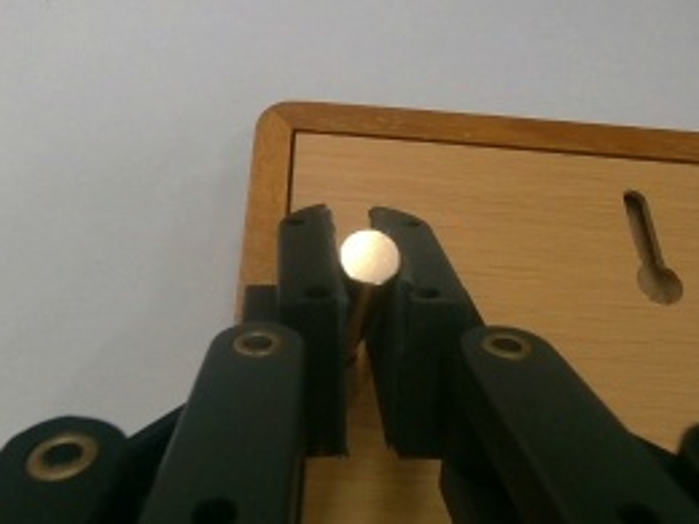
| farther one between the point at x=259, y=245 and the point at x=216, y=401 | The point at x=259, y=245 |
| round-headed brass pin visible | Yes |
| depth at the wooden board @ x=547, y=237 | 13.9 centimeters |
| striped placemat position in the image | No striped placemat visible |
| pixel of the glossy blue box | Can't see any glossy blue box |
